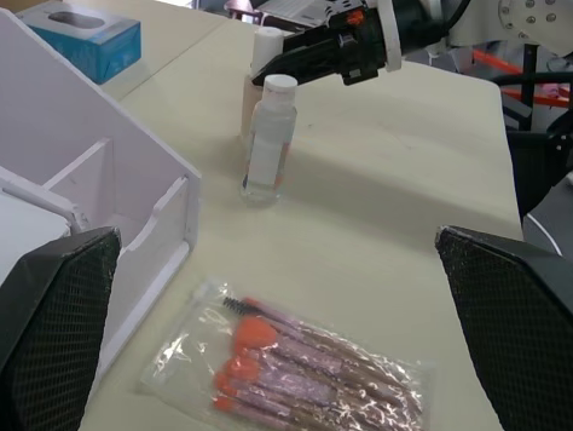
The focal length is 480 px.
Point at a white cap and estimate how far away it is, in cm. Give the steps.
Position in the image: (278, 85)
Endpoints: (263, 89), (296, 92)
Size in pixels = √((296 − 263)² + (92 − 89)²) = 33 px
Real size ≈ 2.2 cm
Distance = focal length × real size / size in pixels = 480 × 2.2 / 33 = 32.0 cm
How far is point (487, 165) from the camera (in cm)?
45.8
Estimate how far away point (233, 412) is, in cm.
24.2
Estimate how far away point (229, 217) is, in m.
0.36
